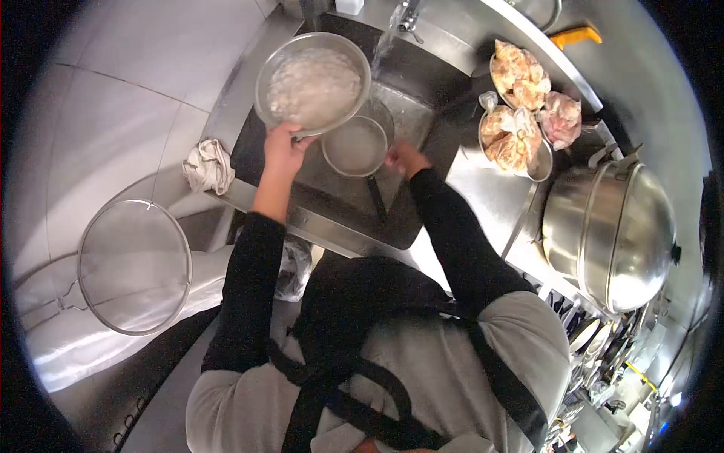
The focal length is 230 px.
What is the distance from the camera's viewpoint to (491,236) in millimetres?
584

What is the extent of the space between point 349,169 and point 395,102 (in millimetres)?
332

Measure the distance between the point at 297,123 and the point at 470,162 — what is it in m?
0.429

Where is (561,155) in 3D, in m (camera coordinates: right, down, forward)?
(0.625, -0.235, 0.507)

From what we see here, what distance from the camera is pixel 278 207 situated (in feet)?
1.268

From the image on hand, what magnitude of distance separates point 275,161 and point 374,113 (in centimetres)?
49.2

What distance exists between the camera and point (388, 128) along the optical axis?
0.746 m

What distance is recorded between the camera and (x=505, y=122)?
14.91 inches

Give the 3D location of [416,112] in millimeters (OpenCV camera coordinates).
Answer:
(205, -451, 799)

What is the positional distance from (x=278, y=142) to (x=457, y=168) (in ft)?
1.389

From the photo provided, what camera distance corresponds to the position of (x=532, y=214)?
1.840 ft

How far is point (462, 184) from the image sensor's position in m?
0.552

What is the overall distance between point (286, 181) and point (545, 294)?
3.385 ft

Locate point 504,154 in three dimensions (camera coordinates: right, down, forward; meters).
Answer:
(0.296, -0.158, 0.404)

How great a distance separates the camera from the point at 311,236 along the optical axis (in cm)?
56.4

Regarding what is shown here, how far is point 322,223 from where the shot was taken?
0.562m

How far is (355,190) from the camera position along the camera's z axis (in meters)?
0.807
